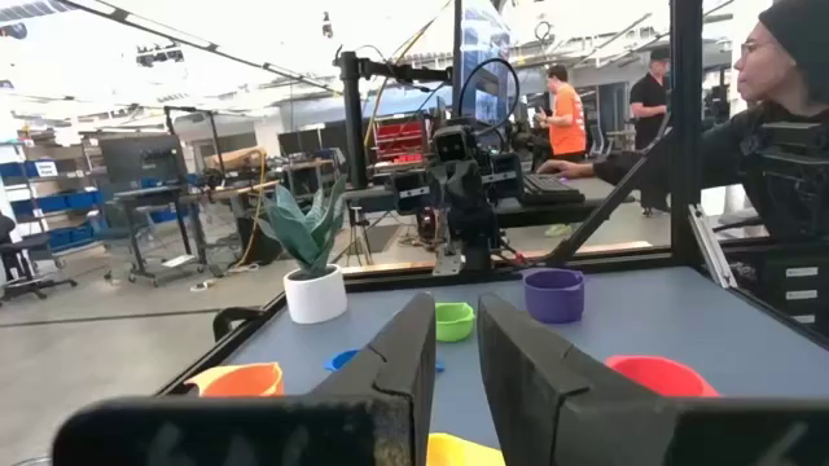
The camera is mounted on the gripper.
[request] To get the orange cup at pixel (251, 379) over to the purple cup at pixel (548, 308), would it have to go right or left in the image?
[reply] Right.
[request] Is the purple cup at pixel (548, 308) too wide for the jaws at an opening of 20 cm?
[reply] No.
